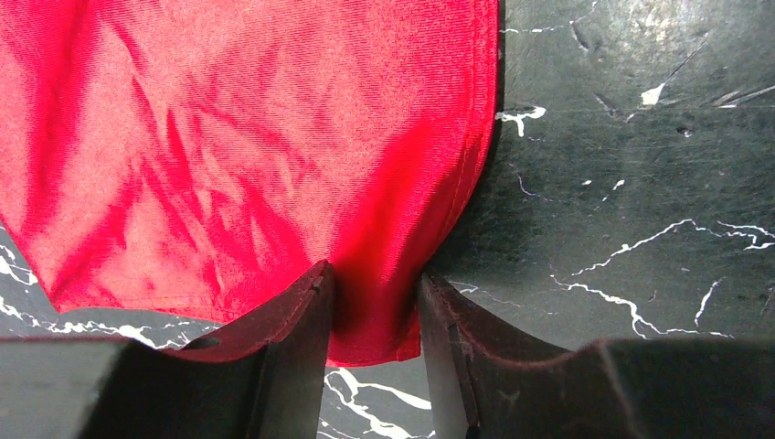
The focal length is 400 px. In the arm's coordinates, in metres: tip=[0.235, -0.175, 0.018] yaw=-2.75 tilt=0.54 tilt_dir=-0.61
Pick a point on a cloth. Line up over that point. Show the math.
Cloth: at (246, 139)
Spot straight below the gripper: (374, 270)
Gap right in the picture ≈ -0.052 m
Gap up in the picture ≈ 0.045 m
Picture right, in the arm's axes = (cos(yaw), sin(yaw)) = (cos(-2.75), sin(-2.75)) = (-0.924, -0.382)
Picture up, in the arm's axes = (-sin(yaw), cos(yaw)) = (0.382, -0.924)
Move = gap right × picture right + gap up × picture up = -0.052 × (-0.924, -0.382) + 0.045 × (0.382, -0.924) = (0.065, -0.022) m
New position = tip + move = (0.235, -0.175) + (0.065, -0.022) = (0.300, -0.197) m
Distance to move = √(0.065² + (-0.022)²) = 0.069 m
Lined up to begin with (within 0.02 m)? 0.069 ≥ 0.02, so no
